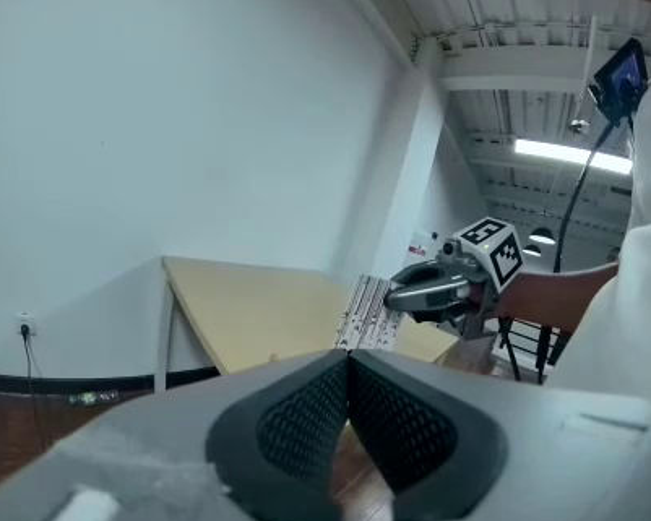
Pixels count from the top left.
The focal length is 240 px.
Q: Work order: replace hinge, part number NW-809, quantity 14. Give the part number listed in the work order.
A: The part number is NW-809.
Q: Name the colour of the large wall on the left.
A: White
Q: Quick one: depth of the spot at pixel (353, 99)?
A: approximately 4.3 feet
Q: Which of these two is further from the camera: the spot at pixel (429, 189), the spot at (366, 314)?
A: the spot at pixel (429, 189)
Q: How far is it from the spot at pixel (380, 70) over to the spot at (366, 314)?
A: approximately 5.9 feet
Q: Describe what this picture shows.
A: A gripper's dark jaws are in the foreground of a room with a pale tabletop, while another gripper with black-and-white square markers on it holds a patterned, light-coloured item.
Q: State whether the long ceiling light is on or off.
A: The long ceiling light is on.
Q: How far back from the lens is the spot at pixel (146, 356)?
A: approximately 3.3 feet
